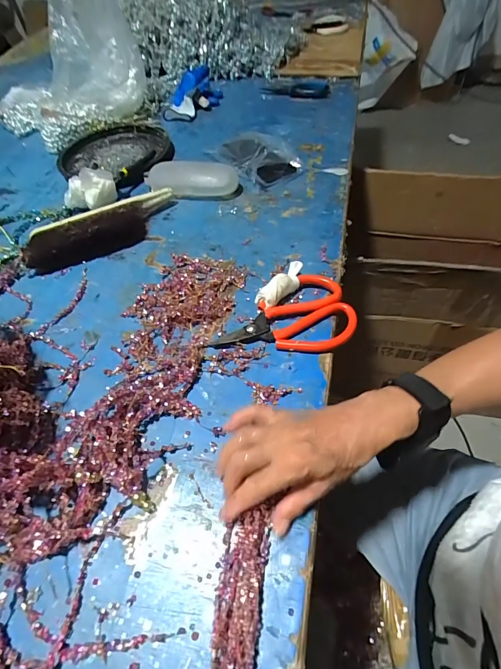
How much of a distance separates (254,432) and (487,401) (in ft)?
0.723

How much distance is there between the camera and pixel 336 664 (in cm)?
75.0

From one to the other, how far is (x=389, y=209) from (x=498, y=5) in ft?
5.136

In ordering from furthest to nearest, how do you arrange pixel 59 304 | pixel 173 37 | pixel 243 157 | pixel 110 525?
pixel 173 37 > pixel 243 157 > pixel 59 304 > pixel 110 525

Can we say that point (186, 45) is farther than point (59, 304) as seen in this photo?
Yes

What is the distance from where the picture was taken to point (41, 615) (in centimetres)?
29.3

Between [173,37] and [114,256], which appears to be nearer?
[114,256]

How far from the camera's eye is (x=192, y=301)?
460 millimetres

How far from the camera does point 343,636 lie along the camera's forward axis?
2.533 ft

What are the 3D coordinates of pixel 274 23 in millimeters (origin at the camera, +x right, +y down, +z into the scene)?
(69, -885, 1025)

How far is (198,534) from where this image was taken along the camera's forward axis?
32.0cm

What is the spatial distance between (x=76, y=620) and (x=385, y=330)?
78.9 centimetres

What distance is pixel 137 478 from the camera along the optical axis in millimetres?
335

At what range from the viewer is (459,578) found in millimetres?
323

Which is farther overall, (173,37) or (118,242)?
(173,37)

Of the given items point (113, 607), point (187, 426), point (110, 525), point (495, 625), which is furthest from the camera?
point (187, 426)

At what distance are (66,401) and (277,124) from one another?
704 mm

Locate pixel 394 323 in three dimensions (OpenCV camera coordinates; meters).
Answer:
(0.341, -0.026, 0.852)

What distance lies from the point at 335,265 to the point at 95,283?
0.348m

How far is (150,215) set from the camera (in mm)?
613

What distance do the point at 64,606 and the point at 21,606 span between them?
0.037 meters

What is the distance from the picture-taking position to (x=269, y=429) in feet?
1.045

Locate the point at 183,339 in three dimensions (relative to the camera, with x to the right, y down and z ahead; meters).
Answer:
(-0.083, 0.006, 0.448)
